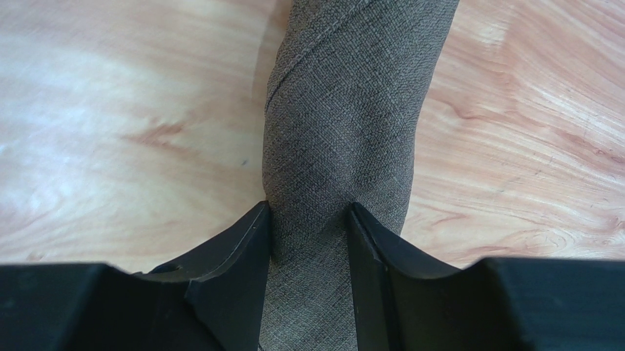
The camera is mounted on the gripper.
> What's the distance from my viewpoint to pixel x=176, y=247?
145 millimetres.
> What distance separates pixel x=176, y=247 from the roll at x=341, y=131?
92 millimetres.
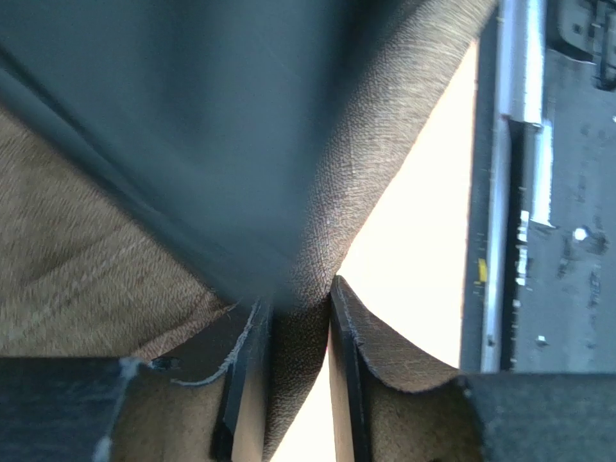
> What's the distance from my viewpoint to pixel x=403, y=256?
190 millimetres.
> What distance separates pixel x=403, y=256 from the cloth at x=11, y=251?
148 millimetres.
